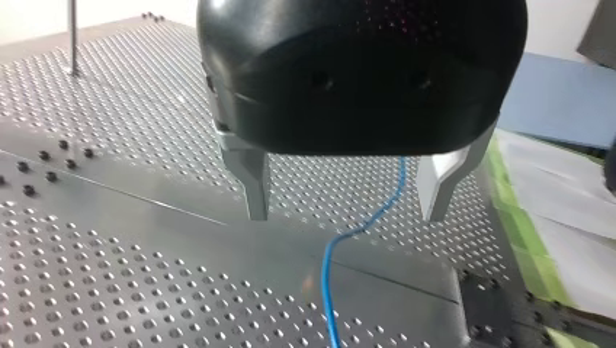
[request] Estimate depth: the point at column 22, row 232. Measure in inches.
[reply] 14.3 in
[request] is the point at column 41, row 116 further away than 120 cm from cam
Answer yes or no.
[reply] No
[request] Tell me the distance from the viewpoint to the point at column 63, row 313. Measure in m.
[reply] 0.309 m
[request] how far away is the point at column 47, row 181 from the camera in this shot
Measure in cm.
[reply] 42.9 cm
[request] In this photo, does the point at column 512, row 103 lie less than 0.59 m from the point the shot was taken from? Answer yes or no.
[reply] No
